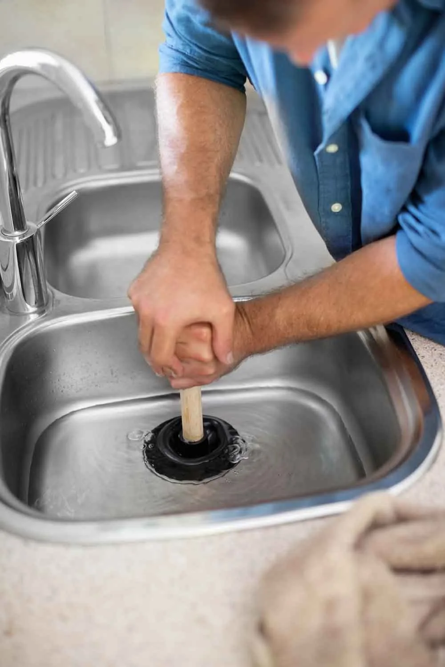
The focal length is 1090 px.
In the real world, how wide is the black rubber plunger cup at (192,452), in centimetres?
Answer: 11.0 centimetres.
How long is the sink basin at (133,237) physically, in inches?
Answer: 12.7 inches.
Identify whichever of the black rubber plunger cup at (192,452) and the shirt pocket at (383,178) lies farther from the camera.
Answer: The black rubber plunger cup.
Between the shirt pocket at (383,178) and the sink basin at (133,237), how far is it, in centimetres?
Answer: 56.2 centimetres.
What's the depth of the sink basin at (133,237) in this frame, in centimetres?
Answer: 153.3 centimetres.
